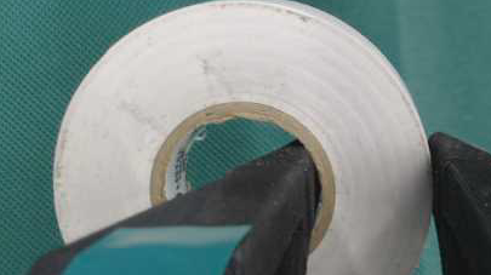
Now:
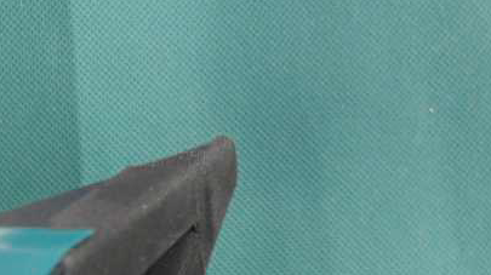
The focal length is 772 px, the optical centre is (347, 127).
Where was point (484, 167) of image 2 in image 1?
hidden
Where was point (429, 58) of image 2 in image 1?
hidden
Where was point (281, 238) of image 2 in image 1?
hidden
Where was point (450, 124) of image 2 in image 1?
hidden
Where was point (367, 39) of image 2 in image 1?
hidden
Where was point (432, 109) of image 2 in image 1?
hidden
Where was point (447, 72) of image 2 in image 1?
hidden
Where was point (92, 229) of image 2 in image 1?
on the gripper
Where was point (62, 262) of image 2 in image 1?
on the gripper
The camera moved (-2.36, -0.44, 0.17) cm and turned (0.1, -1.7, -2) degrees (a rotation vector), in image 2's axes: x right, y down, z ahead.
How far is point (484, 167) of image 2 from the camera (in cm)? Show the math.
In image 1: hidden, so can't triangulate
Depth by eye ≈ 22.1 cm
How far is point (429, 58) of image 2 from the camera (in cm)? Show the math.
In image 1: hidden, so can't triangulate
Depth by eye ≈ 22.2 cm
